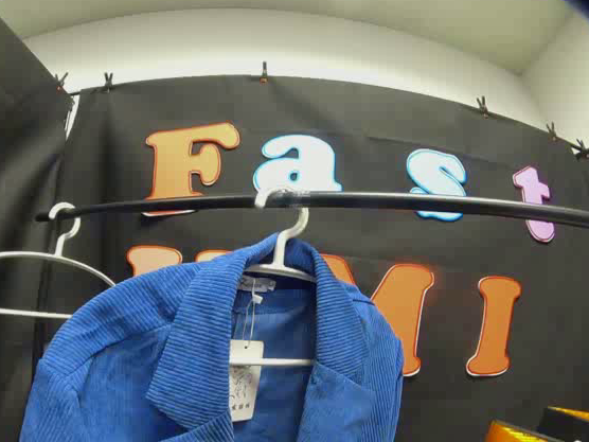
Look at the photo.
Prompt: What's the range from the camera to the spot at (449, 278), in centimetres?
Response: 79.8 centimetres, roughly.

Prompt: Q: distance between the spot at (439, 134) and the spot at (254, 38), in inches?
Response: 30.0 inches

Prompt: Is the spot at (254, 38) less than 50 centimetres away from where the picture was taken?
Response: no

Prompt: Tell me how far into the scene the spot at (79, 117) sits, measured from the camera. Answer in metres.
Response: Around 0.998 metres.

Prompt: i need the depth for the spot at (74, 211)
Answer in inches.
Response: 16.3 inches, roughly.

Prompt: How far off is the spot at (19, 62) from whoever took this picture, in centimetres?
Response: The depth is 66.2 centimetres.

